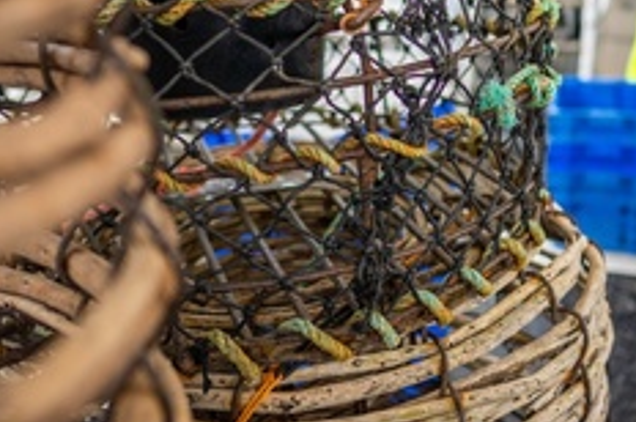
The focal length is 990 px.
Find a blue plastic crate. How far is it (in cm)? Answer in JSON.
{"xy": [604, 113], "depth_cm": 392.8}
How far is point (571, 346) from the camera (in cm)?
150.6
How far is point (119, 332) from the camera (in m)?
0.98
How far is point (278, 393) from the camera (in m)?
1.39
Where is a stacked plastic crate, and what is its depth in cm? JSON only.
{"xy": [604, 157], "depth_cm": 394.9}
